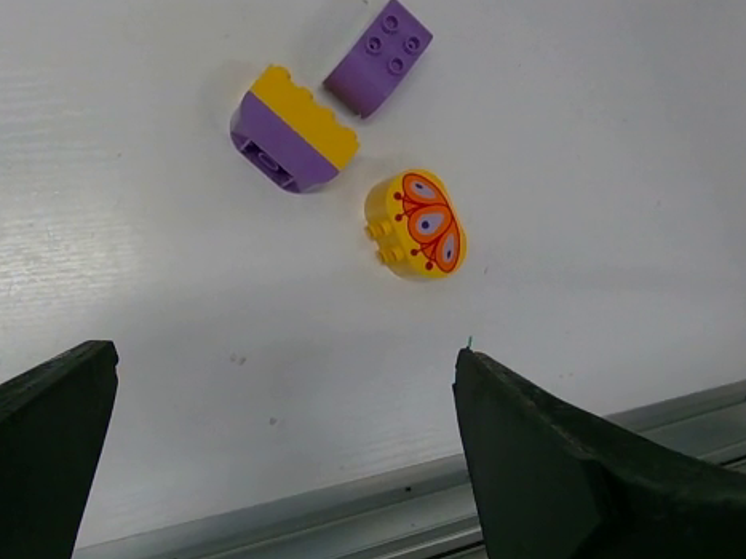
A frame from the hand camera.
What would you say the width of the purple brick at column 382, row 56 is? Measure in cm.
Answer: About 2.9 centimetres.
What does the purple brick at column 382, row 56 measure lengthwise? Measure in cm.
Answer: About 6.0 centimetres.
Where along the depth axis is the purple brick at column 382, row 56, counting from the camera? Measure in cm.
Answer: About 33.3 centimetres.
